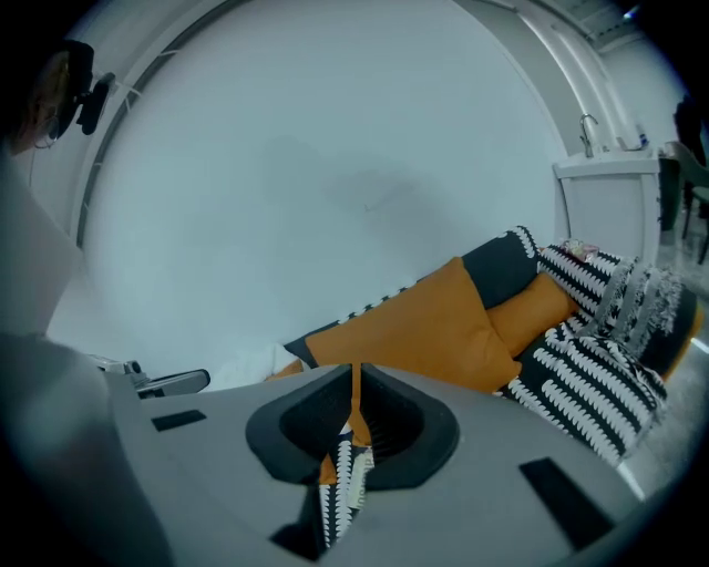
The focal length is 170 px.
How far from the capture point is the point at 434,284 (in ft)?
1.43

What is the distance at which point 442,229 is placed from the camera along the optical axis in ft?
1.73

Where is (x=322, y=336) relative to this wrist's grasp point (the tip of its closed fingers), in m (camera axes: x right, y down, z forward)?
(-0.094, 0.118, 0.407)

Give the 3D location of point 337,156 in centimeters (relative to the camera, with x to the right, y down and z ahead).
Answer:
(-5.7, -40.7, 46.7)

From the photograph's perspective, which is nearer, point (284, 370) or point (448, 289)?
point (448, 289)

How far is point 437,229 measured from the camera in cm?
52.8

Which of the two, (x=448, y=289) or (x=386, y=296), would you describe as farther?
(x=386, y=296)

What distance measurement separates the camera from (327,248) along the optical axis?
55.0 centimetres

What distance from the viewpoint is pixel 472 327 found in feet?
1.19

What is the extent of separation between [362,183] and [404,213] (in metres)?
0.17

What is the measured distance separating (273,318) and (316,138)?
0.67m

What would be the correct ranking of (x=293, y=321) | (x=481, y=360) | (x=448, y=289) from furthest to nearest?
(x=293, y=321)
(x=448, y=289)
(x=481, y=360)

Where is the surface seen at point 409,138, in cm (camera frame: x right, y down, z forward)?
(18.2, -47.9, 44.5)

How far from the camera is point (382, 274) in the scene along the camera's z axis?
1.875 ft

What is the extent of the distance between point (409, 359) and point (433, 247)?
37.7 cm

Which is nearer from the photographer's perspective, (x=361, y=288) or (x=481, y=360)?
(x=481, y=360)

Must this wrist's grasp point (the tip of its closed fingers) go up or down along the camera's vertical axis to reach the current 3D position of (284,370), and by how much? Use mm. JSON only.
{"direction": "down", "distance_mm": 255}

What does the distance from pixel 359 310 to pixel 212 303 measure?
2.135 feet

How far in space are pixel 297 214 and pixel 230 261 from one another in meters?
0.33

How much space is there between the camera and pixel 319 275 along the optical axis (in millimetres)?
575

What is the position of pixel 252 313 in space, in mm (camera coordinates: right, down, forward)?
(-420, 130, 618)

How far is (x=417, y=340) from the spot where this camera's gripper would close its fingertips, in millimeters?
345

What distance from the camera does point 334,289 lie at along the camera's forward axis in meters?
0.59

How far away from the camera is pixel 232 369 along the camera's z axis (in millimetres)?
597

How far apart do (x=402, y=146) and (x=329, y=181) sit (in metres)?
0.27

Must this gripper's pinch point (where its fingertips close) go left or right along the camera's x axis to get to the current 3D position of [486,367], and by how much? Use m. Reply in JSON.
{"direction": "right", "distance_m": 0.330}

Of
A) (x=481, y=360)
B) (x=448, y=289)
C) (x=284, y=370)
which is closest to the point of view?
(x=481, y=360)
